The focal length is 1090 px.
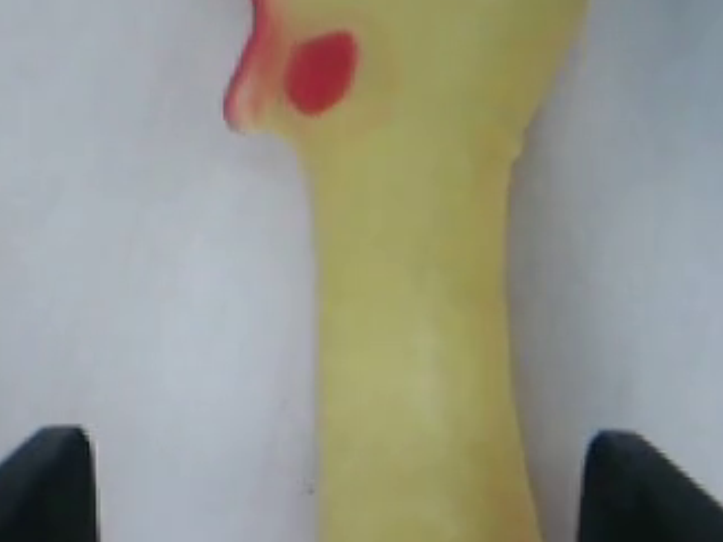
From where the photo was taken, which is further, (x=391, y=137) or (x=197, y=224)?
(x=197, y=224)

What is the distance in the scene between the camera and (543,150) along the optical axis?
0.176 metres

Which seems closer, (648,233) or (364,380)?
(364,380)

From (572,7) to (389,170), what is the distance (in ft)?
0.114

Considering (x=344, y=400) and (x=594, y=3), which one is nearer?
(x=344, y=400)

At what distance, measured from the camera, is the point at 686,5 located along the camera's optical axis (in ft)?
0.566

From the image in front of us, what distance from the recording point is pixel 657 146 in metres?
0.173

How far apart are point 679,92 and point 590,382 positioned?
48 mm

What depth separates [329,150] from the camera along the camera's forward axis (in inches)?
5.70

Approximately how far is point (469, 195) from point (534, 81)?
0.019 metres

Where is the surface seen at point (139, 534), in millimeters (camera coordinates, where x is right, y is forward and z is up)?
(-37, 187, -44)

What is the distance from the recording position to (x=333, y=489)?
13.8 centimetres

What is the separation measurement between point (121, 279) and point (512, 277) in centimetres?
6.6

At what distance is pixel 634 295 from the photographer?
0.174 meters

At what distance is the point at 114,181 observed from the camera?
0.187 m

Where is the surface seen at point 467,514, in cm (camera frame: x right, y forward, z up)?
(1.2, 13.2, -2.9)

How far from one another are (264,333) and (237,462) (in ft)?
0.072

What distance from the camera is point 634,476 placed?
0.105 m

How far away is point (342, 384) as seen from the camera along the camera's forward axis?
0.458 feet

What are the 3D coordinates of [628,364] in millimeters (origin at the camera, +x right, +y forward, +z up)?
(42, 174, -15)
